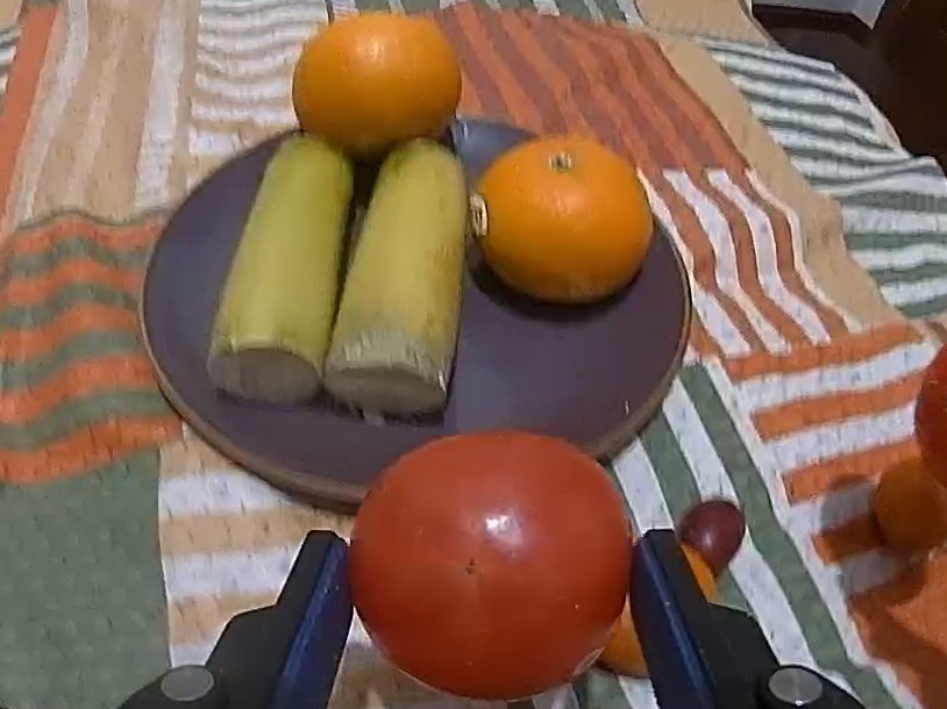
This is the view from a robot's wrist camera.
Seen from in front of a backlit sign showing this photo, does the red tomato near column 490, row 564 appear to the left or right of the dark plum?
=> left
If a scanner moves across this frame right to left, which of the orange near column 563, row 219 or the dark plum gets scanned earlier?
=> the dark plum
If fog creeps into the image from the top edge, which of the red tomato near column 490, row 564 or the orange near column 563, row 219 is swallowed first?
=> the orange
